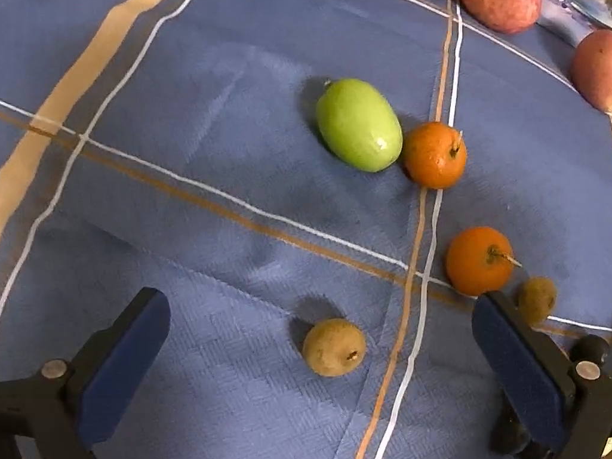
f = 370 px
i wonder if the green fruit at [360, 128] is wider than 0.75 inches
(yes/no)
Answer:
yes
Can you tell how far the green fruit at [360, 128] is from the camera? Use a full sentence.
Answer:
Along the camera's viewing axis, the green fruit at [360, 128] is 7.0 inches out.
hey which is further back, the cloth at [51, 155] or the small kiwi at [334, 347]
Use a full sentence.
Answer:
When the cloth at [51, 155] and the small kiwi at [334, 347] are compared by camera distance, the farther is the cloth.
